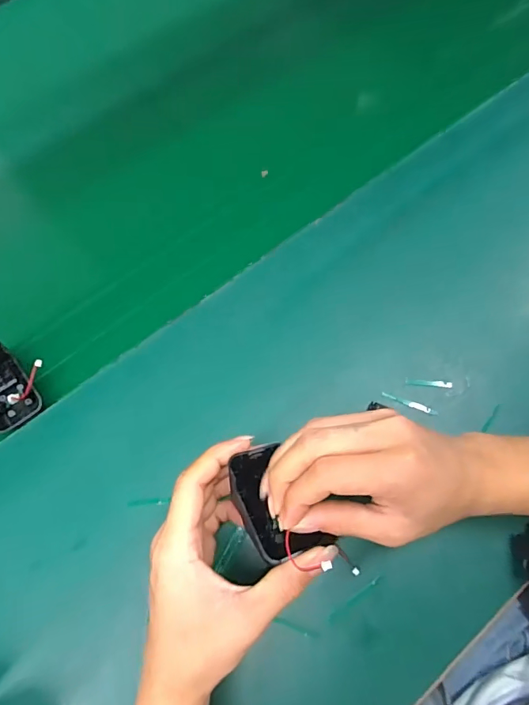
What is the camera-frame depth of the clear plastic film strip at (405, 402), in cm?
37.1
